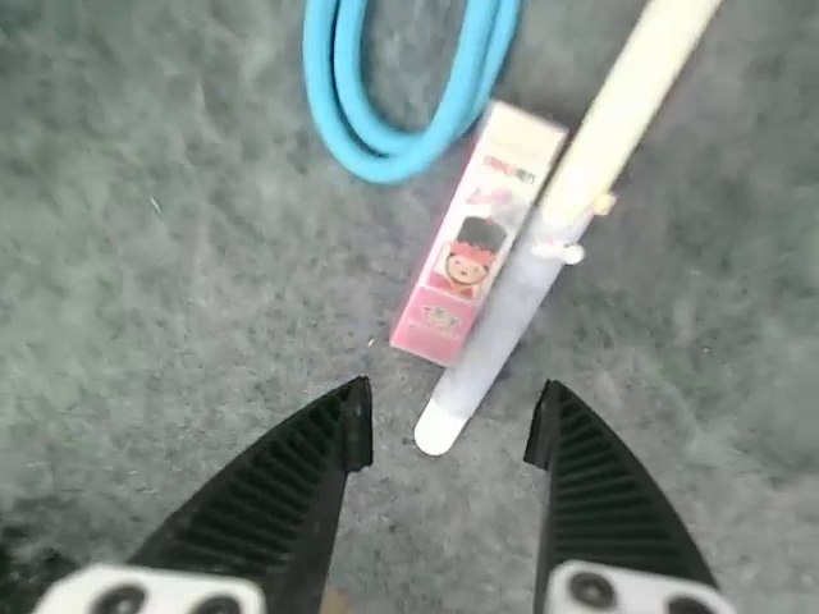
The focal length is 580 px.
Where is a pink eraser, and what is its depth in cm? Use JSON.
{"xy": [513, 156], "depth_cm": 11.9}
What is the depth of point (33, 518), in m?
0.178
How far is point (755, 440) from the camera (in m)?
0.162
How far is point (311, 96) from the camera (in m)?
0.125
